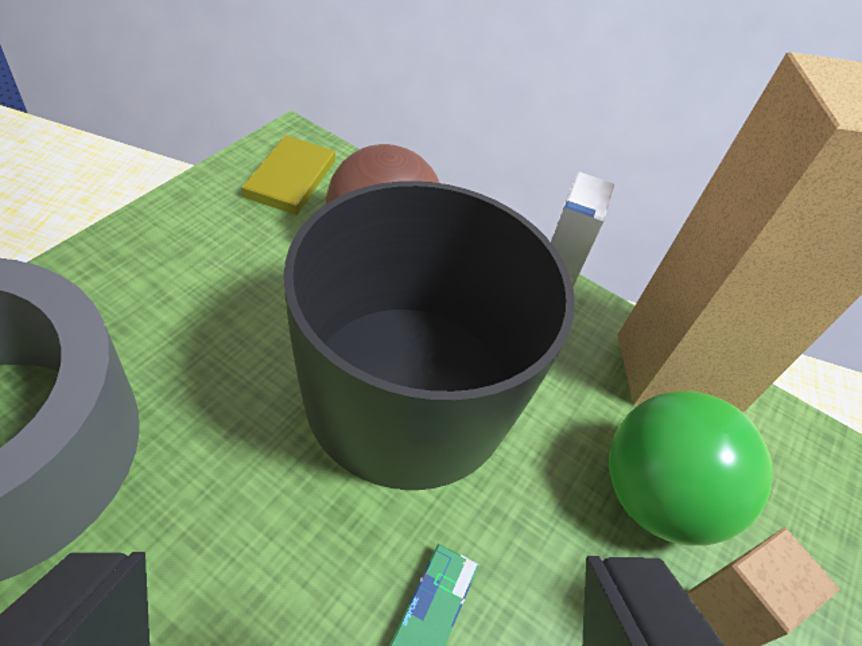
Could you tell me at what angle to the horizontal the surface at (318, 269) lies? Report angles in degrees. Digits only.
87

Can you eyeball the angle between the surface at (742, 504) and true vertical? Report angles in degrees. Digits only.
38

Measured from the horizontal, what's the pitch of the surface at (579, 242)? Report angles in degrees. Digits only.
90

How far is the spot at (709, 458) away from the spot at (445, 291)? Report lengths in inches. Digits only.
5.1

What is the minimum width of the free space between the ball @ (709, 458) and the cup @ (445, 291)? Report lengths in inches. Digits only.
1.4

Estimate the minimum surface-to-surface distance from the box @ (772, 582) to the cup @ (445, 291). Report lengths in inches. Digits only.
3.0

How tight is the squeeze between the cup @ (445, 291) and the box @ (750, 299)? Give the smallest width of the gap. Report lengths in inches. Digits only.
2.1

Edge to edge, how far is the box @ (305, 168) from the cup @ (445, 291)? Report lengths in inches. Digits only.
3.0

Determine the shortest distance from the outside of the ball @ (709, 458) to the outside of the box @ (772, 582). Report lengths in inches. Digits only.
0.3

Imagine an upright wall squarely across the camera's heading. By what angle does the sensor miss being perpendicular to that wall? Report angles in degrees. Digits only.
39

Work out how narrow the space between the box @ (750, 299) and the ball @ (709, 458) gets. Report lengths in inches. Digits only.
0.6

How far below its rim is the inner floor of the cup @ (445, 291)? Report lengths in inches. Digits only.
2.7

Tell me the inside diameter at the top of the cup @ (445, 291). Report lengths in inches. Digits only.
3.7

